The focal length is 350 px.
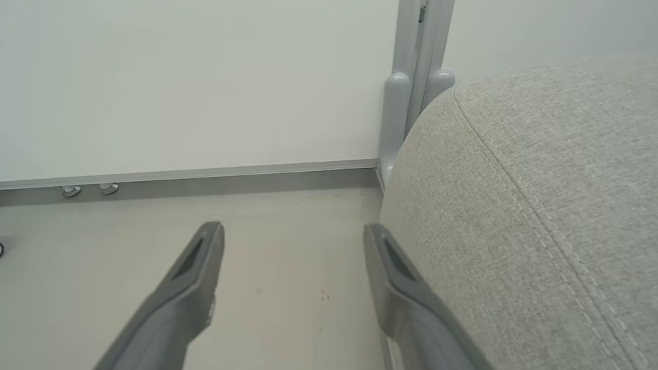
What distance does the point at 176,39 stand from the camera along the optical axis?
1.601ft

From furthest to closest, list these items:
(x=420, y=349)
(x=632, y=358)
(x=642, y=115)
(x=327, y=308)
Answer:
(x=327, y=308), (x=642, y=115), (x=632, y=358), (x=420, y=349)

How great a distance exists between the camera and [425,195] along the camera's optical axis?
0.838ft

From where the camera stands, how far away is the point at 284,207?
648mm

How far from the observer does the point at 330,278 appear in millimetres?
521

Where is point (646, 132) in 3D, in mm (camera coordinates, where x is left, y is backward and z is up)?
(-159, -192, 26)

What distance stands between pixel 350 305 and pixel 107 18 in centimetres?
52.7

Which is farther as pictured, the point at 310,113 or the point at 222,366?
the point at 310,113

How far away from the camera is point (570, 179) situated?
183mm

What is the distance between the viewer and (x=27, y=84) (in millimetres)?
494

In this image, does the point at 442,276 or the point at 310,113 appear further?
the point at 310,113

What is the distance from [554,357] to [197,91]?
538 millimetres

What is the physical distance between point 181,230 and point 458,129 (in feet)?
1.651

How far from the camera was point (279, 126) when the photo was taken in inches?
23.14

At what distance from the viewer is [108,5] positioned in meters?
0.450

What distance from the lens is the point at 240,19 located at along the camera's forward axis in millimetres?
485

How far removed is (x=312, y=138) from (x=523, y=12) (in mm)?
342

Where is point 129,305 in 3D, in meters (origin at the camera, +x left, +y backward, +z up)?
(0.294, -0.475, -0.178)

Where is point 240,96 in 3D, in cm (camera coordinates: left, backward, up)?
(13.9, -55.0, 14.0)

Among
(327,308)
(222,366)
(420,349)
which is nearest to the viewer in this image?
(420,349)

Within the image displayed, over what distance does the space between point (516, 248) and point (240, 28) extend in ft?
1.497

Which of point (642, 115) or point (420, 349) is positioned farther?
point (642, 115)

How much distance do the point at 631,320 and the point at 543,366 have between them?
3.4 cm
